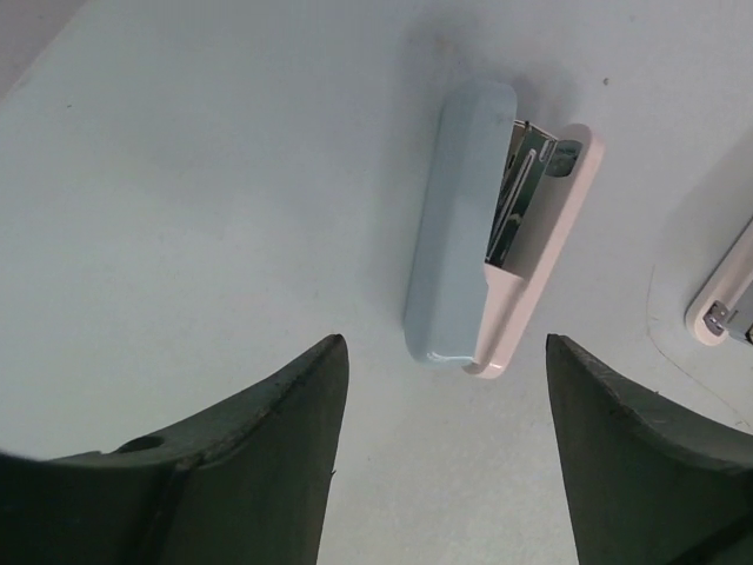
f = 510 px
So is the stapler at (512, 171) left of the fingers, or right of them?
right
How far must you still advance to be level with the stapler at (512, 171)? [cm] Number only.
6.5
